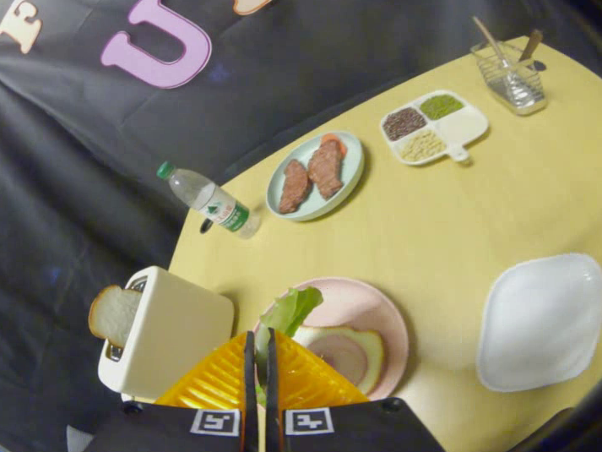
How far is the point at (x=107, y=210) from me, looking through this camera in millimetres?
The point at (x=107, y=210) sits about 790 mm away.
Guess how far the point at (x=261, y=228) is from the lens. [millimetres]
Depth: 553 mm.
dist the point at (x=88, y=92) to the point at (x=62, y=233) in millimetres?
approx 547 mm
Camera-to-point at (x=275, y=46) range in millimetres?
574 mm or so.
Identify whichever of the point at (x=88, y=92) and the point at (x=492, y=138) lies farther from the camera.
The point at (x=88, y=92), it's more distant.
